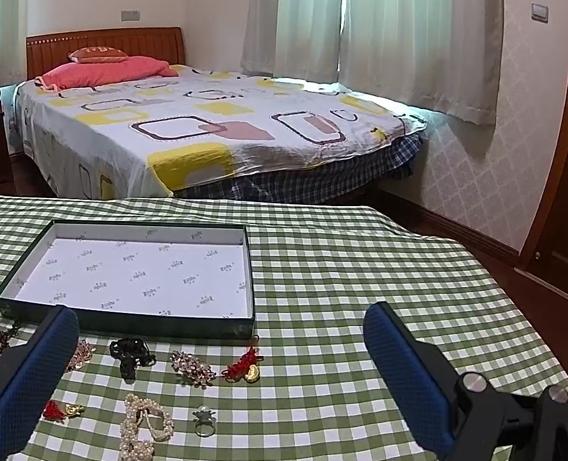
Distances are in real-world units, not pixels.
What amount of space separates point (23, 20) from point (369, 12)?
2220 millimetres

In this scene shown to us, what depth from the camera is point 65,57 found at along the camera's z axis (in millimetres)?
1980

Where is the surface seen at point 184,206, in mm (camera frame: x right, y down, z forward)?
(-200, -47, 689)

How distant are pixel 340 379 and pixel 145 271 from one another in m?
0.303

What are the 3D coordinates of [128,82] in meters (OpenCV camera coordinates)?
(-0.958, -0.944, 1.928)

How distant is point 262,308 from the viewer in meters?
0.447

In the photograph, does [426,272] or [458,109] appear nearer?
[426,272]

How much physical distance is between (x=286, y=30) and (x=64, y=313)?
2.172 metres

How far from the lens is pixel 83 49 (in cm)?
190.2

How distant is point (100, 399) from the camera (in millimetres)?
286

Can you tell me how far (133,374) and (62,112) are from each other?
1201 mm

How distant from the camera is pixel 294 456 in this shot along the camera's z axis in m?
0.272

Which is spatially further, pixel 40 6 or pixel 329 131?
pixel 40 6

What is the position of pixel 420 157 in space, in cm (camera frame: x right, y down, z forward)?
(73.3, -36.8, 173.6)

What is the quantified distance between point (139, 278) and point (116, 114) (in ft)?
2.656

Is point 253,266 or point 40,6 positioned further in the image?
point 40,6

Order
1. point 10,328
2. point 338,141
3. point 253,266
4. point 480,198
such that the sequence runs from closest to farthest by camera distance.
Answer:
point 10,328 → point 253,266 → point 338,141 → point 480,198

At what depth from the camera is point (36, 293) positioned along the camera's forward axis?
38.9 centimetres

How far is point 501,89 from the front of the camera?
1324 mm

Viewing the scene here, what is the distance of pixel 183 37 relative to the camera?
105.71 inches

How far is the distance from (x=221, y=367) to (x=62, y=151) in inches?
43.56

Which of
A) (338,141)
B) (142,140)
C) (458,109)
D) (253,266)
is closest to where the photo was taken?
(253,266)

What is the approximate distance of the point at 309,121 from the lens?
4.058ft
